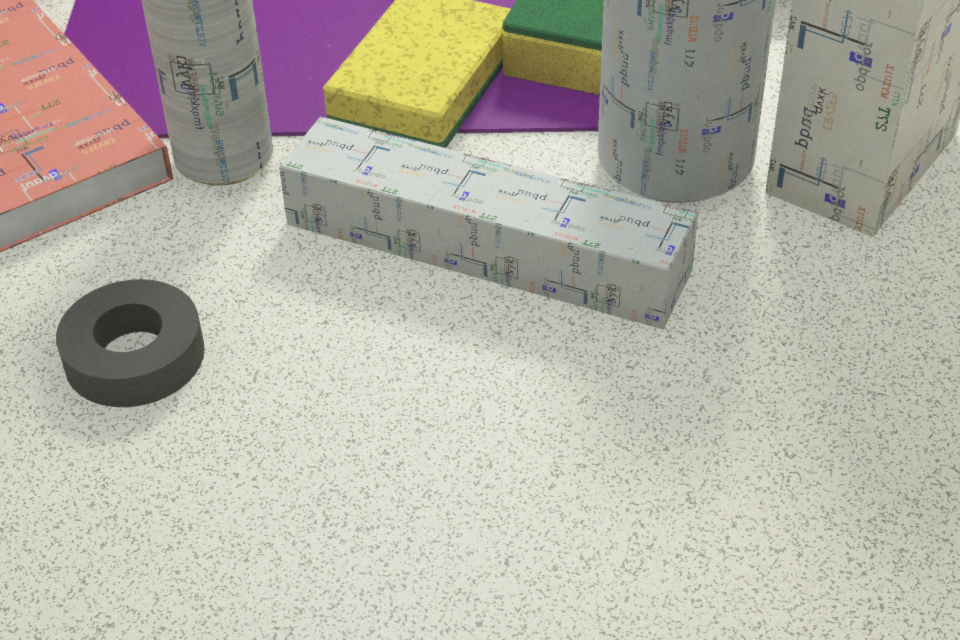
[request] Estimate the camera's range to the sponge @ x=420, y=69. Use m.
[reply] 0.847
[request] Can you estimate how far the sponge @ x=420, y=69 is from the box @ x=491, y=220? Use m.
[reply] 0.144
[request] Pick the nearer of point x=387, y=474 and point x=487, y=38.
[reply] point x=387, y=474
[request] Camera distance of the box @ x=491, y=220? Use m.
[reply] 0.741
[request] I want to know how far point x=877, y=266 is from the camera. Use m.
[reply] 0.771
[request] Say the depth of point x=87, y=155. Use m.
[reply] 0.809
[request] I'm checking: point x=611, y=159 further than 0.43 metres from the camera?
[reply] yes
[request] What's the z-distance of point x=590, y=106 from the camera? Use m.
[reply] 0.864
